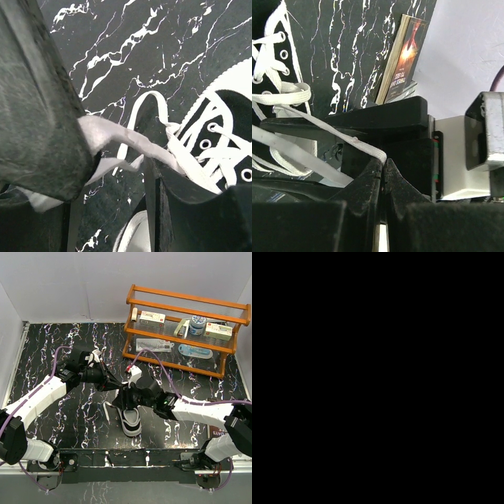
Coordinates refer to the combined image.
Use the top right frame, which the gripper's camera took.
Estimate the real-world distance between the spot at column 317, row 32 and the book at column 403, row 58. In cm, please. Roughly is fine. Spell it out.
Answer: Twenty-nine centimetres.
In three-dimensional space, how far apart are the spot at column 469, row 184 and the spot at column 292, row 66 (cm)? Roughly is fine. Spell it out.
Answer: Eighteen centimetres.
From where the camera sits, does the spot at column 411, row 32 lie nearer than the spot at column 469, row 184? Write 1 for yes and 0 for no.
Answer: 0
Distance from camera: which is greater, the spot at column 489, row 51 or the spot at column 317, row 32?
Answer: The spot at column 489, row 51.
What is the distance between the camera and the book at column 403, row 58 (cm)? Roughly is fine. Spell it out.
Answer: Fifty-five centimetres.
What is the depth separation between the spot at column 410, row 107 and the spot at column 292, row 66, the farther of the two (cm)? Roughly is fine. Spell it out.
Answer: Six centimetres.
